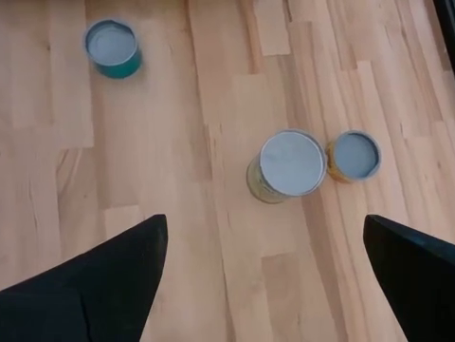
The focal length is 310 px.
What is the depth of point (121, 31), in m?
0.384
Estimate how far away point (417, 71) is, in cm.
46.4
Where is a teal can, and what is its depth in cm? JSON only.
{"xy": [111, 47], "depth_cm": 37.8}
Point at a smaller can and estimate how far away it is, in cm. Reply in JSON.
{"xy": [354, 157], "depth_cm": 39.5}
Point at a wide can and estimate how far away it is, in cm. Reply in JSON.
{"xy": [289, 166], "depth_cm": 30.9}
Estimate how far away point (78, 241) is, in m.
0.359
